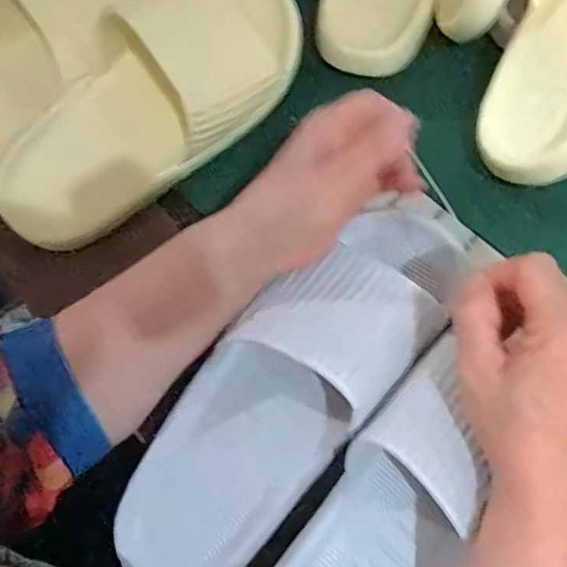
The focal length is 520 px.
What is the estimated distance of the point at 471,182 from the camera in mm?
376

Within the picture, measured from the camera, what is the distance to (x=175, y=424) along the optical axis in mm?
331

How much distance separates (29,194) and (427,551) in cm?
35.6

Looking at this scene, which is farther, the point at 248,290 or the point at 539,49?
the point at 539,49

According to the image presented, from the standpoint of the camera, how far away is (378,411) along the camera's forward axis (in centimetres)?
27.6

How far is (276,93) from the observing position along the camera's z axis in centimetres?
40.6

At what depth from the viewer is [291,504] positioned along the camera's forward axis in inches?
12.07

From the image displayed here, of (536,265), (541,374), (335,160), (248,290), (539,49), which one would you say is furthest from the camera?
(539,49)

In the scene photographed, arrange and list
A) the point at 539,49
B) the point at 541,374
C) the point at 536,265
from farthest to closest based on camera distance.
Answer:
1. the point at 539,49
2. the point at 536,265
3. the point at 541,374

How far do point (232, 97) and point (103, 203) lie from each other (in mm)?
120

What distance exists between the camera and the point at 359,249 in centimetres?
33.2

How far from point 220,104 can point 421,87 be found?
0.506 ft

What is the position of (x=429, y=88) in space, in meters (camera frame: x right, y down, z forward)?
(0.114, -0.149, 0.404)

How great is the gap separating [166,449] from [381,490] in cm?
13.4

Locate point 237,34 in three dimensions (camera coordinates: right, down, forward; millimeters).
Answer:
(-29, -171, 382)

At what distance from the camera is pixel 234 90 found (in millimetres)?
382

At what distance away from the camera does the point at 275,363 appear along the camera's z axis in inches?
12.79

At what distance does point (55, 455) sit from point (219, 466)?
92mm

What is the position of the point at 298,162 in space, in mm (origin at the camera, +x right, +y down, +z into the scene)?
(9, -64, 284)

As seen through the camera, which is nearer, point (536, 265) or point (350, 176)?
point (536, 265)

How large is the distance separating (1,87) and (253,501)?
355mm

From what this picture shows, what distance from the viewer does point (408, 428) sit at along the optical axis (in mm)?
254
